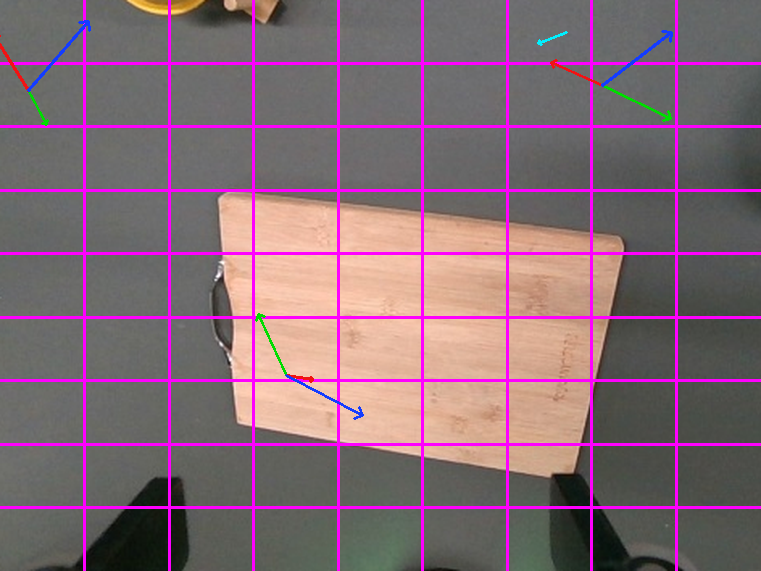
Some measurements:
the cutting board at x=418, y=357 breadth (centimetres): 33
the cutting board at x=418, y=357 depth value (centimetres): 55
